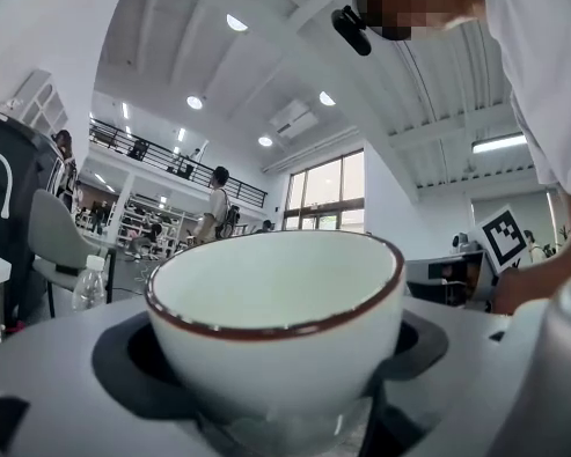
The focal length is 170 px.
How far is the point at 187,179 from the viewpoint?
516.9cm

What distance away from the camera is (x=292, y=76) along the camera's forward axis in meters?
3.822

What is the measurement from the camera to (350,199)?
4.959m

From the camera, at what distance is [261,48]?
3.119 m

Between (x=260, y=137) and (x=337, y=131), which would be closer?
(x=337, y=131)

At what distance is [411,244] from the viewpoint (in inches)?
128.44

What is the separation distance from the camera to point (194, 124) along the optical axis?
17.212 feet

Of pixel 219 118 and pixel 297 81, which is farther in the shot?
pixel 219 118

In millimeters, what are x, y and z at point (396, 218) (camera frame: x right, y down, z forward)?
(2530, -194, 3607)

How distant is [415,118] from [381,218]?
103.42 inches

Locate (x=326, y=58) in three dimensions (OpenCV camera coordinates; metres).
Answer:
(0.354, -1.414, 1.051)

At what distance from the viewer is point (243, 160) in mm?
6791

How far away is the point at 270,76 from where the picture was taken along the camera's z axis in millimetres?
3812

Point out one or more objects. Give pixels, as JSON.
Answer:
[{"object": "cup", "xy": [273, 321]}]

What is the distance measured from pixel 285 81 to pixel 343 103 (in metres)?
4.005

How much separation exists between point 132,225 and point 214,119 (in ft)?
15.385

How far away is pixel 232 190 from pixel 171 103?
12.884 ft

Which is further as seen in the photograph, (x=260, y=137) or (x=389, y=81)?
(x=260, y=137)
